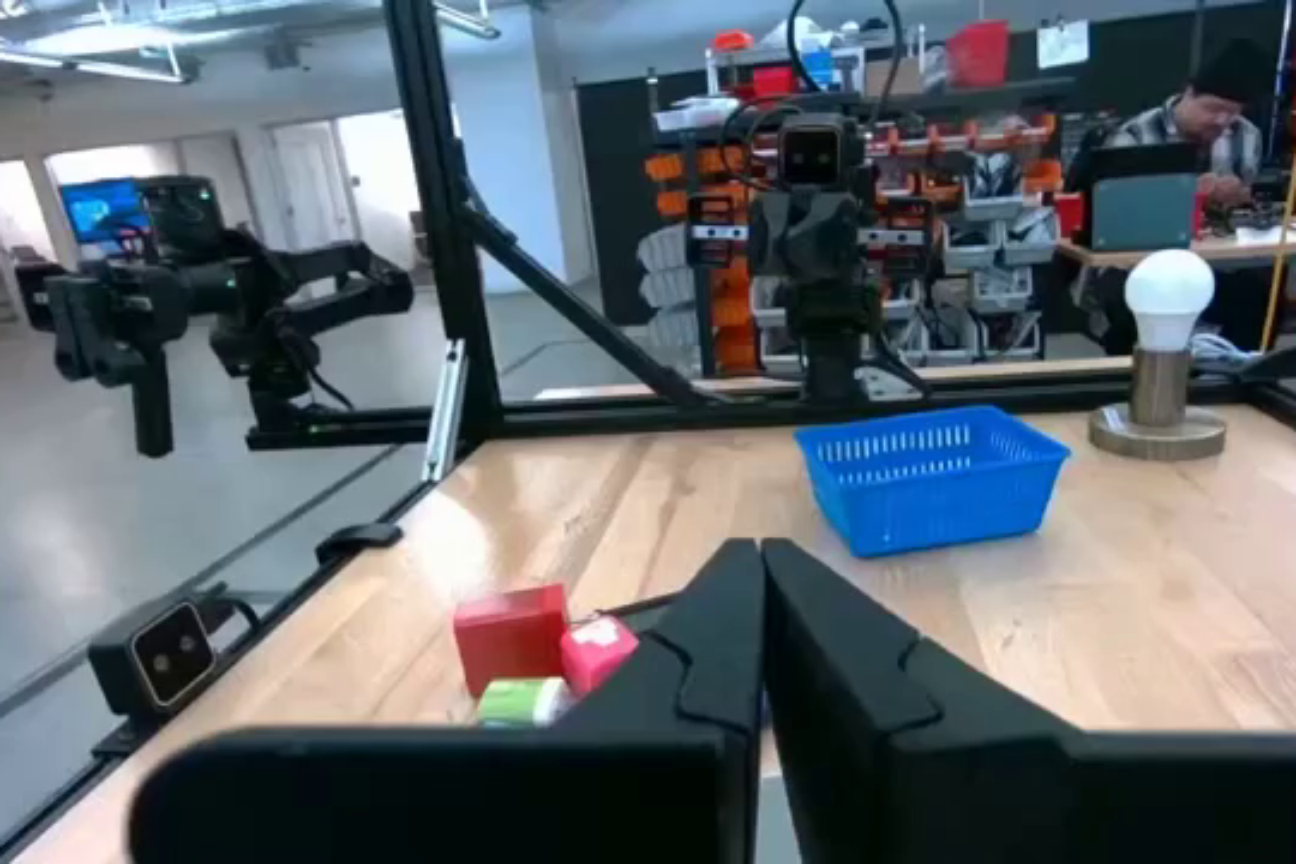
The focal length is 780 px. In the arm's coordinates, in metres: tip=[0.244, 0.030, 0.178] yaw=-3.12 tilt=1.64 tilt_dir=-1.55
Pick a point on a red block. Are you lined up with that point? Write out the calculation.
Red block: pixel (510, 625)
Going straight down, the gripper lands: below the image
Error right in the image ≈ -0.111 m
Error up in the image ≈ 0.242 m
Image right, in the arm's axes = (cos(yaw), sin(yaw)) = (cos(-3.12), sin(-3.12)) = (-1.000, -0.022)
Image up, in the arm's axes = (-sin(yaw), cos(yaw)) = (0.022, -1.000)
Move = error right · image right + error up · image up = -0.111 · (-1.000, -0.022) + 0.242 · (0.022, -1.000) = (0.116, -0.240) m
Target = tip + move = (0.244, 0.030) + (0.116, -0.240) = (0.360, -0.210) m
Distance to move = √(0.116² + (-0.240)²) = 0.267 m
Lined up (within 0.02 m)? 0.267 ≥ 0.02, so no
